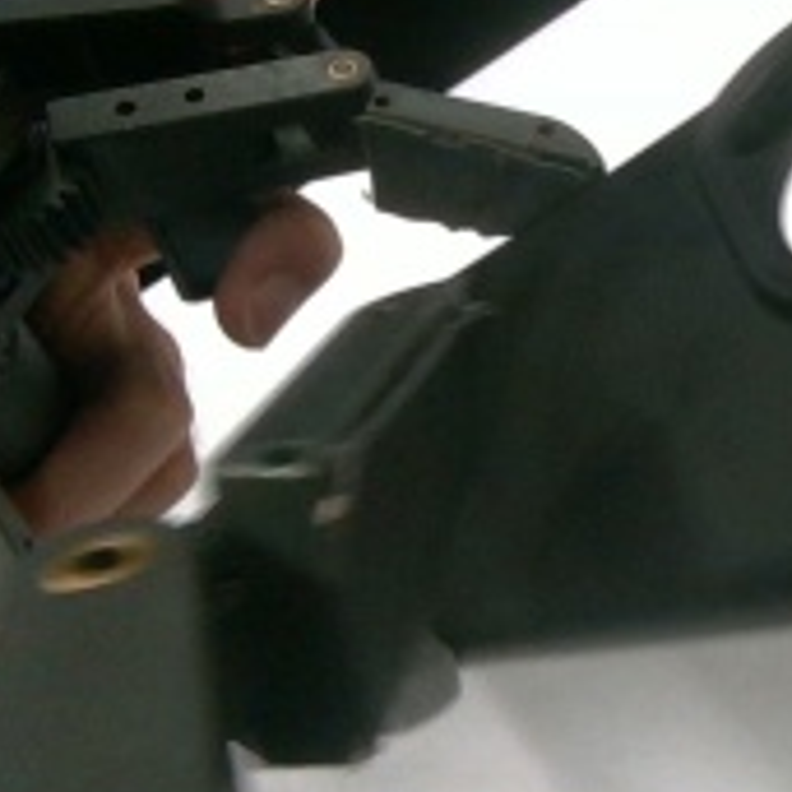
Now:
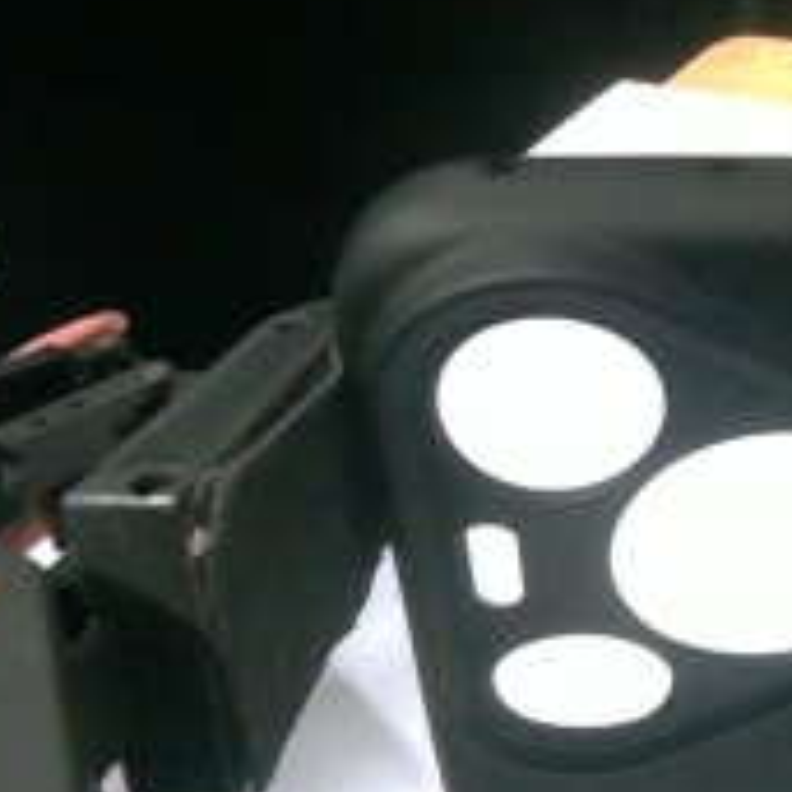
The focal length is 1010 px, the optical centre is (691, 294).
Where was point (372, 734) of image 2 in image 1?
hidden
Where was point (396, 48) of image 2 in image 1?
out of view
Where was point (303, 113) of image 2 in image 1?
out of view
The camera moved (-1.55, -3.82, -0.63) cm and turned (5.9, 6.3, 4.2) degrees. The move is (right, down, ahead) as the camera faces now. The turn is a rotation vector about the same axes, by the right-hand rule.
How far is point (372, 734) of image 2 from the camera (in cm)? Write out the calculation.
Same point in image 1: hidden, so can't triangulate
Estimated depth ≈ 32.5 cm
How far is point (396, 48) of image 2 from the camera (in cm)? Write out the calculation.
Same point in image 1: out of view, so can't triangulate
Estimated depth ≈ 115.8 cm
